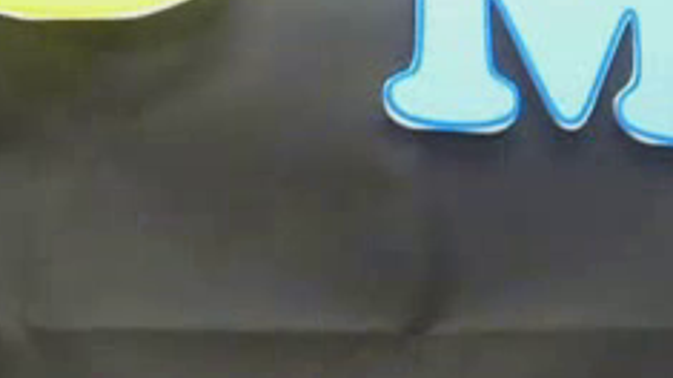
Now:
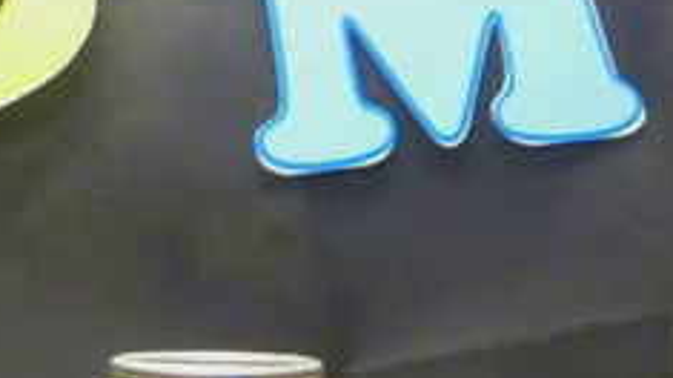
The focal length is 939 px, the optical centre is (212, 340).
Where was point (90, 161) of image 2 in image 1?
[216, 84]
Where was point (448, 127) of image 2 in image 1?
[570, 110]
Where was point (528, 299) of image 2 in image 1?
[619, 286]
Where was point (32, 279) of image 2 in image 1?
[143, 189]
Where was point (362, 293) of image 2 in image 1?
[460, 255]
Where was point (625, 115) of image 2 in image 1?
out of view
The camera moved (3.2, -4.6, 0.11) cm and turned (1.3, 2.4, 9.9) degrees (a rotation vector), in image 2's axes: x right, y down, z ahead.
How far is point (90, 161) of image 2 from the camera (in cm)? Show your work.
Match in image 1: (216, 84)
Lens distortion: too large to triangulate
Depth by eye ~ 66.8 cm
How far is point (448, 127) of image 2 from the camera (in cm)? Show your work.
Match in image 1: (570, 110)
Lens distortion: too large to triangulate
Depth by eye ~ 68.2 cm
